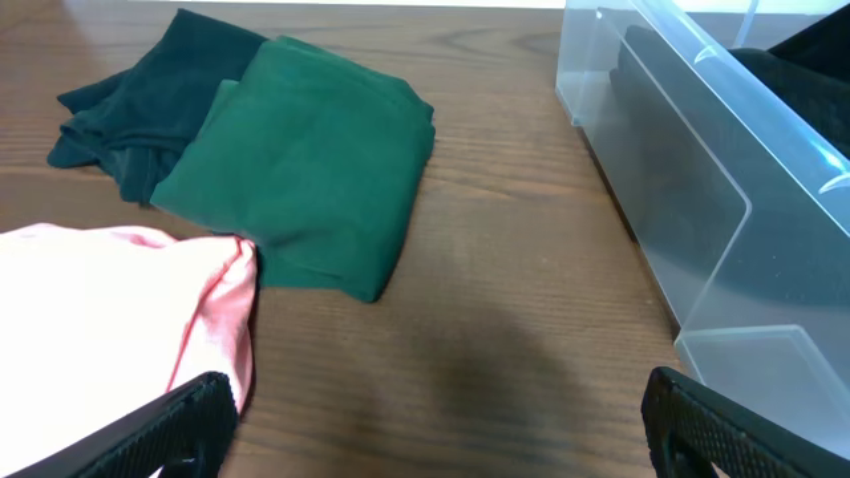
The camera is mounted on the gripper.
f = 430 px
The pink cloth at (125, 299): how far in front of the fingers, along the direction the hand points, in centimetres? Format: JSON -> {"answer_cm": 9.7}
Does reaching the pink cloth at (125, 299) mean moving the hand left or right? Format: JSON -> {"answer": "left"}
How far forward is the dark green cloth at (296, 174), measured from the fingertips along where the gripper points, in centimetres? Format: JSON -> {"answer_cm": 15.9}
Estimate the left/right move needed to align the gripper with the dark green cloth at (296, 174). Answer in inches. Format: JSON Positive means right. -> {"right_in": -2.8}
